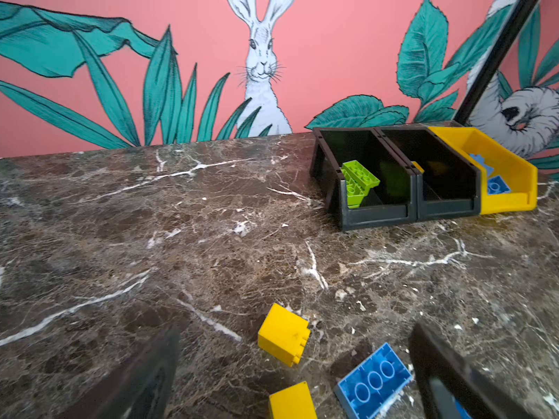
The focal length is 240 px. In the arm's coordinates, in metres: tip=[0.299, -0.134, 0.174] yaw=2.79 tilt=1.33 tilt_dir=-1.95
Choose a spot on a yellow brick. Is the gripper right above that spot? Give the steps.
Yellow brick: pixel (283, 339)
Spot straight below the gripper: below the image
Offset right in the image ≈ 0.007 m
Offset up in the image ≈ 0.051 m
Image right, in the arm's axes = (cos(yaw), sin(yaw)) = (cos(2.79), sin(2.79)) = (-0.939, 0.344)
Image up, in the arm's axes = (-sin(yaw), cos(yaw)) = (-0.344, -0.939)
Move = offset right × image right + offset up × image up = 0.007 × (-0.939, 0.344) + 0.051 × (-0.344, -0.939) = (-0.024, -0.045) m
Goal = tip + move = (0.299, -0.134) + (-0.024, -0.045) = (0.275, -0.179) m
Length of the move = √((-0.024)² + (-0.045)²) = 0.051 m
Lined up (within 0.02 m)? 0.051 ≥ 0.02, so no
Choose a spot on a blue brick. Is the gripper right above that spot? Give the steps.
Blue brick: pixel (372, 381)
Spot straight below the gripper: below the image
Offset right in the image ≈ 0.090 m
Offset up in the image ≈ 0.025 m
Image right, in the arm's axes = (cos(yaw), sin(yaw)) = (cos(2.79), sin(2.79)) = (-0.939, 0.344)
Image up, in the arm's axes = (-sin(yaw), cos(yaw)) = (-0.344, -0.939)
Move = offset right × image right + offset up × image up = 0.090 × (-0.939, 0.344) + 0.025 × (-0.344, -0.939) = (-0.093, 0.007) m
Goal = tip + move = (0.299, -0.134) + (-0.093, 0.007) = (0.206, -0.127) m
Length of the move = √((-0.093)² + 0.007²) = 0.093 m
Lined up (within 0.02 m)? 0.093 ≥ 0.02, so no
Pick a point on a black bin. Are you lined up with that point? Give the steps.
Black bin: pixel (445, 207)
Spot straight below the gripper: below the image
Offset right in the image ≈ 0.254 m
Offset up in the image ≈ 0.230 m
Image right, in the arm's axes = (cos(yaw), sin(yaw)) = (cos(2.79), sin(2.79)) = (-0.939, 0.344)
Image up, in the arm's axes = (-sin(yaw), cos(yaw)) = (-0.344, -0.939)
Move = offset right × image right + offset up × image up = 0.254 × (-0.939, 0.344) + 0.230 × (-0.344, -0.939) = (-0.318, -0.129) m
Goal = tip + move = (0.299, -0.134) + (-0.318, -0.129) = (-0.019, -0.263) m
Length of the move = √((-0.318)² + (-0.129)²) = 0.343 m
Lined up (within 0.02 m)? 0.343 ≥ 0.02, so no
